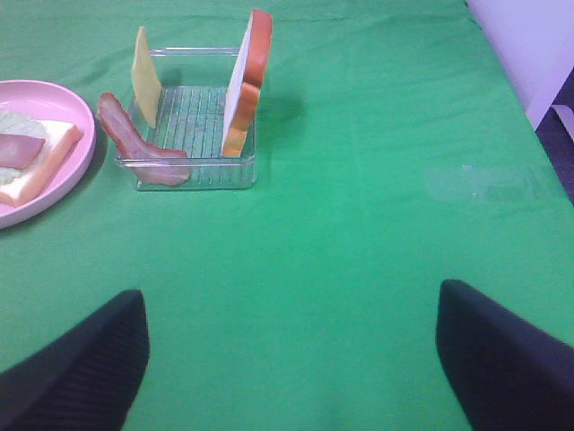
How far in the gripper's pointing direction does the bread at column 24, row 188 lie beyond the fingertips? 30.9 centimeters
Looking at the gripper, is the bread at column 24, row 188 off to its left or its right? left
